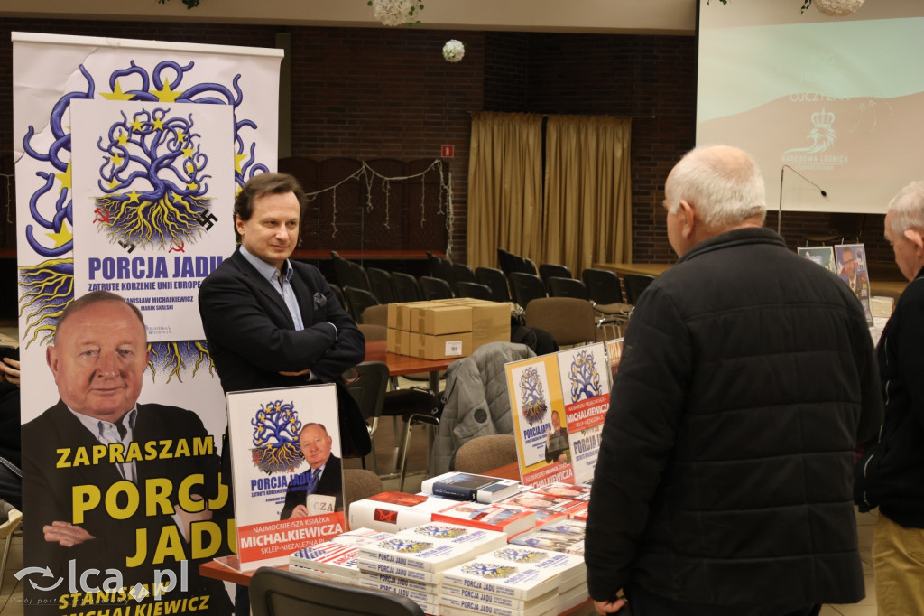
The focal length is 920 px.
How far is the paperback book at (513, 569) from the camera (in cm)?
191.7
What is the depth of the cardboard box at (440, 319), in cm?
509.4
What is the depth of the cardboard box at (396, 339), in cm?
526.2
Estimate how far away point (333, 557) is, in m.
2.084
